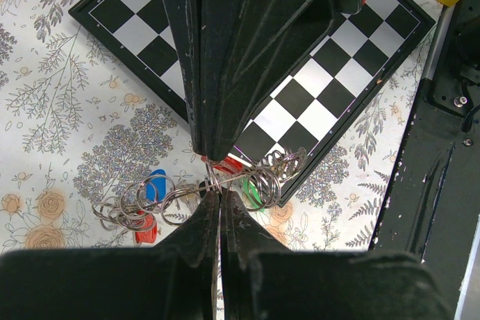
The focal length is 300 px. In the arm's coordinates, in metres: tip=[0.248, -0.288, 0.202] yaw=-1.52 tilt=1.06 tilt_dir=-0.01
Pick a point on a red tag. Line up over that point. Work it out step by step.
Red tag: pixel (144, 236)
Spot straight below the gripper: (206, 208)
Offset right in the image ≈ -0.066 m
Offset up in the image ≈ -0.031 m
Image right, in the arm's axes = (cos(yaw), sin(yaw)) = (cos(-1.52), sin(-1.52)) = (0.051, -0.999)
Image up, in the arm's axes = (-sin(yaw), cos(yaw)) = (0.999, 0.051)
Move = offset right × image right + offset up × image up = -0.066 × (0.051, -0.999) + (-0.031) × (0.999, 0.051) = (-0.034, 0.064) m
New position = tip + move = (0.248, -0.288) + (-0.034, 0.064) = (0.214, -0.224) m
Distance to move = √((-0.034)² + 0.064²) = 0.072 m
Already lined up (within 0.02 m)? 0.072 ≥ 0.02, so no
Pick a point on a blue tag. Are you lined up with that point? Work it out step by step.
Blue tag: pixel (158, 182)
Spot straight below the gripper: (206, 208)
Offset right in the image ≈ -0.052 m
Offset up in the image ≈ 0.027 m
Image right, in the arm's axes = (cos(yaw), sin(yaw)) = (cos(-1.52), sin(-1.52)) = (0.051, -0.999)
Image up, in the arm's axes = (-sin(yaw), cos(yaw)) = (0.999, 0.051)
Move = offset right × image right + offset up × image up = -0.052 × (0.051, -0.999) + 0.027 × (0.999, 0.051) = (0.024, 0.053) m
New position = tip + move = (0.248, -0.288) + (0.024, 0.053) = (0.272, -0.235) m
Distance to move = √(0.024² + 0.053²) = 0.058 m
Lined up (within 0.02 m)? 0.058 ≥ 0.02, so no
